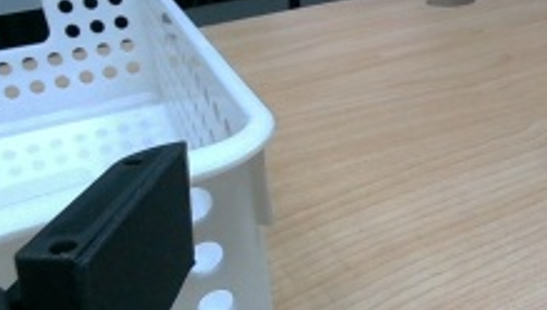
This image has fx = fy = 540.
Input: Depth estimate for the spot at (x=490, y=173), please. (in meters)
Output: In this image, the depth of the spot at (x=490, y=173) is roughly 0.242 m.
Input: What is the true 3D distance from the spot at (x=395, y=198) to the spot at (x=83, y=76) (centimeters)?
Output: Measured point to point, the spot at (x=395, y=198) and the spot at (x=83, y=76) are 24.0 cm apart.
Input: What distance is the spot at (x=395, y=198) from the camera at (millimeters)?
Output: Measured from the camera, the spot at (x=395, y=198) is 236 mm away.
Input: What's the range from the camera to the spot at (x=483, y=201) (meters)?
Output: From the viewpoint of this photo, the spot at (x=483, y=201) is 0.225 m away.
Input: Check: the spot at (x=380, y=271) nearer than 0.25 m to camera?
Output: yep
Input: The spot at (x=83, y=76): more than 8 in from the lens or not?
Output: yep
